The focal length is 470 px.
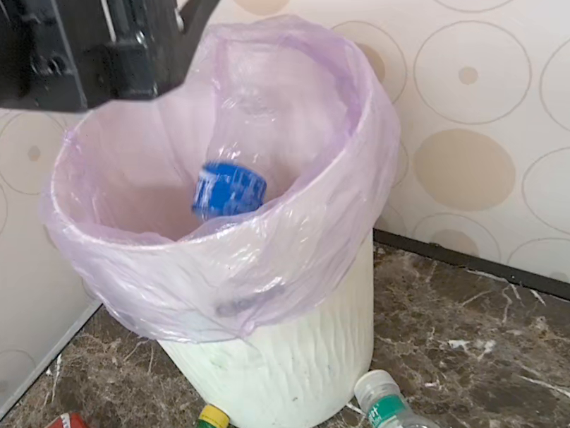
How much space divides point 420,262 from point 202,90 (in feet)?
1.08

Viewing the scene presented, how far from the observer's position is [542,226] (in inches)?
22.30

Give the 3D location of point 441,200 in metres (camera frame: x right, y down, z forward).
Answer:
(0.182, -0.014, 0.613)

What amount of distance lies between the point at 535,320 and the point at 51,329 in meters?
0.63

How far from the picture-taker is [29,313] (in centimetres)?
63.0

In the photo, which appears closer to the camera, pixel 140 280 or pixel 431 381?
pixel 140 280

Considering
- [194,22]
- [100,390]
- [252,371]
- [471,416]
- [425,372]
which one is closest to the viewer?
[194,22]

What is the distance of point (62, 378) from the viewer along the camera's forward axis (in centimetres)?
58.7

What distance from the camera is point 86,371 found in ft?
1.93

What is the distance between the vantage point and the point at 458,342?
53.4 centimetres

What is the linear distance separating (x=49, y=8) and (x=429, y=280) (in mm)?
525

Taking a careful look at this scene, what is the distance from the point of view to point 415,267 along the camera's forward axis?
2.007ft

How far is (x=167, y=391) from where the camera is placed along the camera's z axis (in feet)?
1.80

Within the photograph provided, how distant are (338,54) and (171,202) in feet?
0.79

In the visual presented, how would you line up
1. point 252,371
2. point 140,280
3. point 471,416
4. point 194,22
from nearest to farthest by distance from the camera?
1. point 194,22
2. point 140,280
3. point 252,371
4. point 471,416

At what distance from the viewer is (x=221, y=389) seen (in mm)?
428

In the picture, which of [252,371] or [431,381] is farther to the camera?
[431,381]

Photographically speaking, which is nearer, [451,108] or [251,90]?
[251,90]

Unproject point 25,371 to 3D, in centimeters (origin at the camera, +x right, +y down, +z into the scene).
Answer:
(-38.5, 21.9, 64.2)

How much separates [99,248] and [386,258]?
416 millimetres

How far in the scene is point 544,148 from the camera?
511mm

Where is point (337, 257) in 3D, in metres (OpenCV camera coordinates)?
(0.032, 0.027, 0.319)

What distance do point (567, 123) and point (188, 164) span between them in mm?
366
